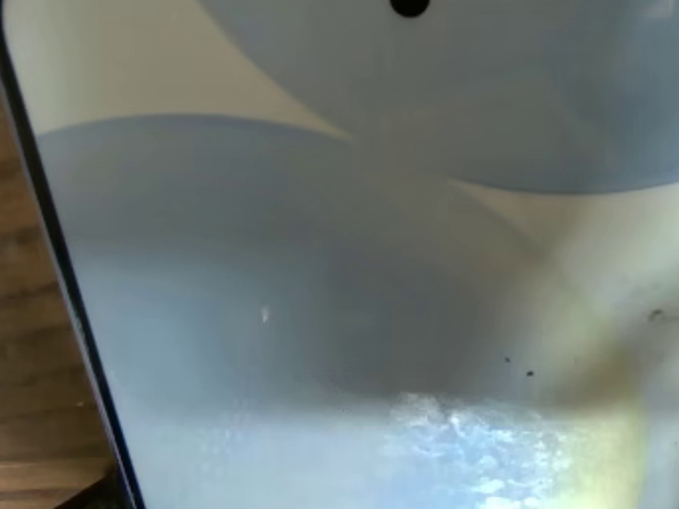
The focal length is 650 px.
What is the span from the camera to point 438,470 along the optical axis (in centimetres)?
7.8

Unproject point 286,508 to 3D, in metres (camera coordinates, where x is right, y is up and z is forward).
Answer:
(-0.007, -0.033, 0.084)

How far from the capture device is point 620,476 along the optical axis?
7.6cm

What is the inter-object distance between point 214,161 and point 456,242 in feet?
0.081

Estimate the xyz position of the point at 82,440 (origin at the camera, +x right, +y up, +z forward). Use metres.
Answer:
(-0.036, -0.027, 0.096)

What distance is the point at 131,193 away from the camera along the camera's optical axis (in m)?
0.066

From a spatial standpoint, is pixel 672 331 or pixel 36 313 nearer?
pixel 672 331

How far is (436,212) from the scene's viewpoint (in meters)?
0.063

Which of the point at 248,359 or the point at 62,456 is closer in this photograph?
the point at 248,359

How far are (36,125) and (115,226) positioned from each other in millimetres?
12

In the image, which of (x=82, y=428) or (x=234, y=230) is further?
(x=82, y=428)

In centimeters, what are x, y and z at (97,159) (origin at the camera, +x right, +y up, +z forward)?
(-2.3, 0.9, 6.5)

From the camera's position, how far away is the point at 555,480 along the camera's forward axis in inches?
3.03

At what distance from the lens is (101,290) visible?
7.2 cm

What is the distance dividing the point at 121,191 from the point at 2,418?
0.049 m

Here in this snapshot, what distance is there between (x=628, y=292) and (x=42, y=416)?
8.0 centimetres

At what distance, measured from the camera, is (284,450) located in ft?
0.261

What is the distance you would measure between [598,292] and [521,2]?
1.17 inches

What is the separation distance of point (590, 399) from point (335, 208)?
3.7cm

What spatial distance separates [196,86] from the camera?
0.060m

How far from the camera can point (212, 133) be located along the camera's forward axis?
6.2cm
